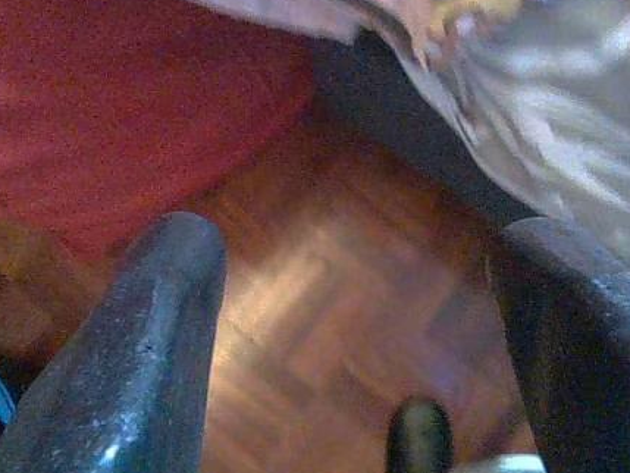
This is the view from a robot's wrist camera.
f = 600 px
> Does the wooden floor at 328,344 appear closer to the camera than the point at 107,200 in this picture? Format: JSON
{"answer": false}
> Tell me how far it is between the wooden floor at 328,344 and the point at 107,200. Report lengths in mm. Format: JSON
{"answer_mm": 283}
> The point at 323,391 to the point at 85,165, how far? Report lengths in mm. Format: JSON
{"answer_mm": 350}
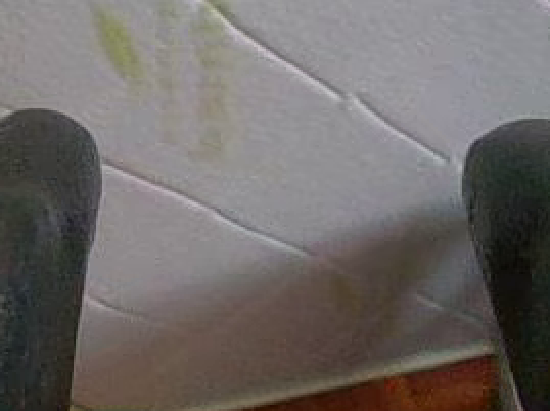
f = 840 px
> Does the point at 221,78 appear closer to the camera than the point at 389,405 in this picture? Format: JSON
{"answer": true}
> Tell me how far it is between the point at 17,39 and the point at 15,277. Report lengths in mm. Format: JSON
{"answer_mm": 294}
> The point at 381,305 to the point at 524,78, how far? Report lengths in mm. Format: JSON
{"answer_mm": 234}
